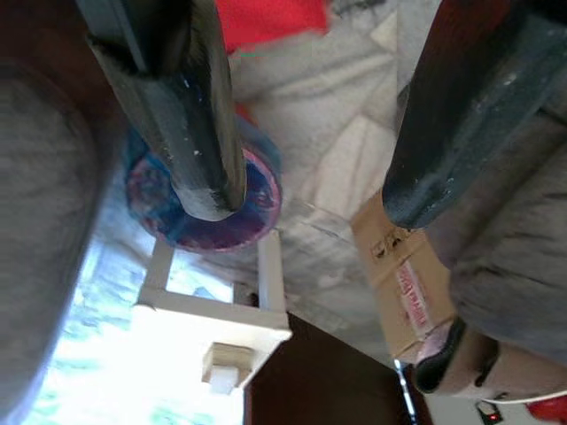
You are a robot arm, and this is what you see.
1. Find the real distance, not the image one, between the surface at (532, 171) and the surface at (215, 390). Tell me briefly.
Somewhere around 79.1 centimetres.
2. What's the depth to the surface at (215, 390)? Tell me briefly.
Depth: 83.9 centimetres.
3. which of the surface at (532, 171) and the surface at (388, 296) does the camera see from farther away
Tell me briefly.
The surface at (388, 296) is more distant.
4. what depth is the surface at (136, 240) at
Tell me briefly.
About 107.7 centimetres.
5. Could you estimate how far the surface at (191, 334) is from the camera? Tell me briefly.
Its depth is about 79.3 centimetres.
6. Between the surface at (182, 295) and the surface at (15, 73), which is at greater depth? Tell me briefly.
The surface at (182, 295) is the more distant one.
